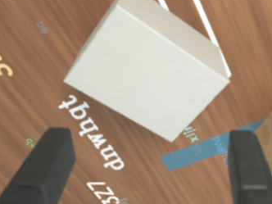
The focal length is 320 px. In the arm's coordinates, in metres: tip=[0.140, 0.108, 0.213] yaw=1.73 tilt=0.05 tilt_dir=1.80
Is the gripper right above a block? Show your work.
Block: pixel (148, 65)
Spot straight below the gripper: (161, 4)
Gap right in the image ≈ -0.006 m
Gap up in the image ≈ -0.019 m
Image right, in the arm's axes = (cos(yaw), sin(yaw)) = (cos(1.73), sin(1.73)) = (-0.159, 0.987)
Image up, in the arm's axes = (-sin(yaw), cos(yaw)) = (-0.987, -0.159)
Move = gap right × image right + gap up × image up = -0.006 × (-0.159, 0.987) + (-0.019) × (-0.987, -0.159) = (0.020, -0.003) m
Target = tip + move = (0.140, 0.108) + (0.020, -0.003) = (0.160, 0.105) m
Length of the move = √(0.020² + (-0.003)²) = 0.02022 m
Lined up (within 0.02 m)? 0.02022 ≥ 0.02, so no
